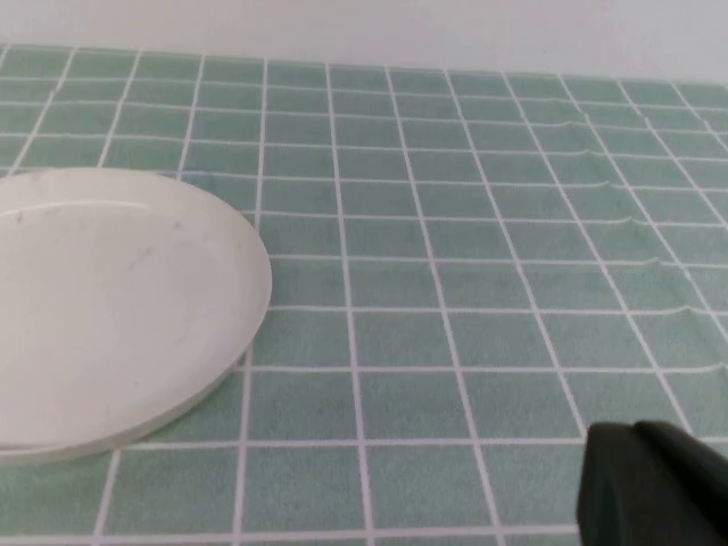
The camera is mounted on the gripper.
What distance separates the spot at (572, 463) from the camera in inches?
11.7 in
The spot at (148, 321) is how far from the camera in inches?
13.1 in
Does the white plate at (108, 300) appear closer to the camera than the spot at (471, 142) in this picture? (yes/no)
Yes
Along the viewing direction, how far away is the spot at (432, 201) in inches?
17.1 in
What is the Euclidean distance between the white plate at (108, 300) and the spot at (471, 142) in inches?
10.8 in
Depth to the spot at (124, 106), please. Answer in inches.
18.9 in
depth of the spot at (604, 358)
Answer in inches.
13.6 in
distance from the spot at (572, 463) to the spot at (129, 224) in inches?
10.2 in
